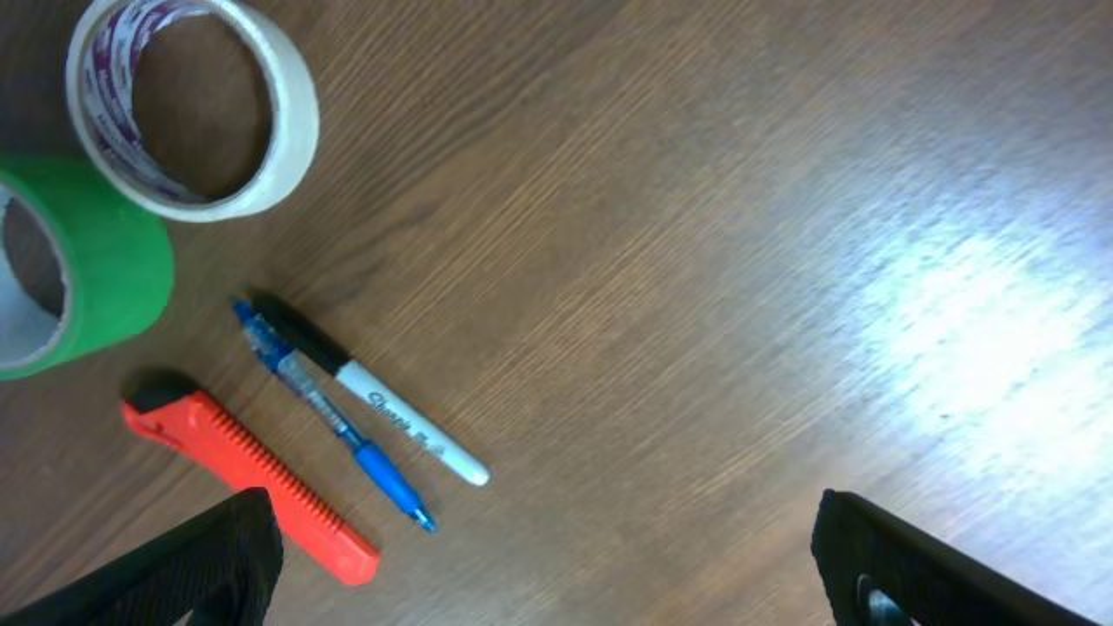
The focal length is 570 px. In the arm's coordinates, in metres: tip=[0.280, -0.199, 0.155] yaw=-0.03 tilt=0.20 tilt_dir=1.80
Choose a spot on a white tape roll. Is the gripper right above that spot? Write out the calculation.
White tape roll: at (133, 28)
Where the gripper would land: (572, 302)
Error right in the picture ≈ -0.178 m
Error up in the picture ≈ 0.113 m
Picture right, in the arm's axes = (cos(yaw), sin(yaw)) = (cos(-0.03), sin(-0.03)) = (1.000, -0.030)
Picture up, in the arm's axes = (-sin(yaw), cos(yaw)) = (0.030, 1.000)
Move = error right × picture right + error up × picture up = -0.178 × (1.000, -0.030) + 0.113 × (0.030, 1.000) = (-0.175, 0.118) m
New position = tip + move = (0.280, -0.199) + (-0.175, 0.118) = (0.105, -0.081) m
Length of the move = √((-0.175)² + 0.118²) = 0.211 m
Lined up (within 0.02 m)? 0.211 ≥ 0.02, so no
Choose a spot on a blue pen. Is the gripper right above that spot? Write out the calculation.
Blue pen: at (272, 348)
Where the gripper would land: (572, 302)
Error right in the picture ≈ -0.139 m
Error up in the picture ≈ -0.023 m
Picture right, in the arm's axes = (cos(yaw), sin(yaw)) = (cos(-0.03), sin(-0.03)) = (1.000, -0.030)
Picture up, in the arm's axes = (-sin(yaw), cos(yaw)) = (0.030, 1.000)
Move = error right × picture right + error up × picture up = -0.139 × (1.000, -0.030) + (-0.023) × (0.030, 1.000) = (-0.140, -0.019) m
New position = tip + move = (0.280, -0.199) + (-0.140, -0.019) = (0.140, -0.218) m
Length of the move = √((-0.140)² + (-0.019)²) = 0.141 m
Lined up (within 0.02 m)? 0.141 ≥ 0.02, so no
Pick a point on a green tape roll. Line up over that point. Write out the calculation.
Green tape roll: at (110, 242)
Where the gripper would land: (572, 302)
Error right in the picture ≈ -0.188 m
Error up in the picture ≈ 0.028 m
Picture right, in the arm's axes = (cos(yaw), sin(yaw)) = (cos(-0.03), sin(-0.03)) = (1.000, -0.030)
Picture up, in the arm's axes = (-sin(yaw), cos(yaw)) = (0.030, 1.000)
Move = error right × picture right + error up × picture up = -0.188 × (1.000, -0.030) + 0.028 × (0.030, 1.000) = (-0.187, 0.034) m
New position = tip + move = (0.280, -0.199) + (-0.187, 0.034) = (0.093, -0.165) m
Length of the move = √((-0.187)² + 0.034²) = 0.190 m
Already lined up (within 0.02 m)? 0.190 ≥ 0.02, so no
